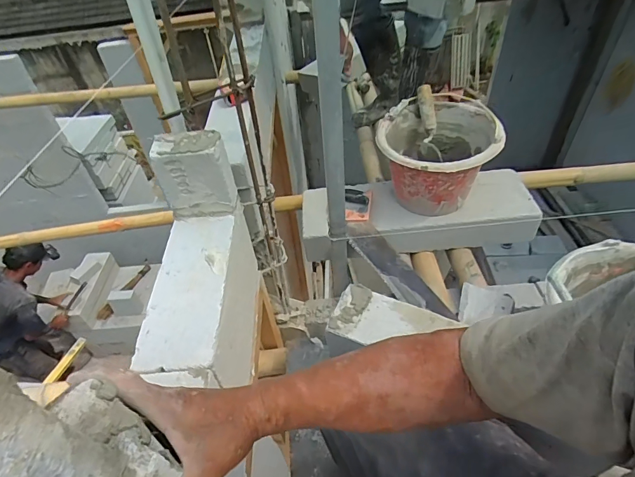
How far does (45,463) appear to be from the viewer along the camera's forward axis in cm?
18.4

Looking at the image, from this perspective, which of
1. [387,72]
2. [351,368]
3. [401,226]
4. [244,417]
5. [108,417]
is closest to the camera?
[108,417]

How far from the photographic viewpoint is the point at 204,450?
29.2 cm

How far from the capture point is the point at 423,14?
39.84 inches

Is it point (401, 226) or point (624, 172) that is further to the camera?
point (624, 172)

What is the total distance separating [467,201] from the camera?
1.018 meters

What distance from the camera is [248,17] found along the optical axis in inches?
54.62

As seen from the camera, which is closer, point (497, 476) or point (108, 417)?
point (108, 417)

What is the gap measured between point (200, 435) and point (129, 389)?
0.067 metres

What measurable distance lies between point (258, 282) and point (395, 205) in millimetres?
459

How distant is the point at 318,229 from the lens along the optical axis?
3.296ft

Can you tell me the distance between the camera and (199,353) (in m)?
0.442

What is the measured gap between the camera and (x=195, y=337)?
457mm

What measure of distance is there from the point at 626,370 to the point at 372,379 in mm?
182

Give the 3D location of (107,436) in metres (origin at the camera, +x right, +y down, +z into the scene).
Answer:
(-0.144, 0.135, 0.259)

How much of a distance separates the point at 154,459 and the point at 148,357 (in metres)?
0.212

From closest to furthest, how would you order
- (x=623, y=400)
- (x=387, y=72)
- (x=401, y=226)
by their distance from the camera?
(x=623, y=400), (x=401, y=226), (x=387, y=72)

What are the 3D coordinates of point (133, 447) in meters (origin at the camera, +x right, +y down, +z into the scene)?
(-0.124, 0.140, 0.255)

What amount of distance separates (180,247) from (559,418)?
1.619 feet

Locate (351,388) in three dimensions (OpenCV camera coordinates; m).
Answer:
(0.030, 0.133, 0.345)

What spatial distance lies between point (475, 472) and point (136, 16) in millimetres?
687

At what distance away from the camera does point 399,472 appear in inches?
18.05

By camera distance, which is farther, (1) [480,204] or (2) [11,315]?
(2) [11,315]
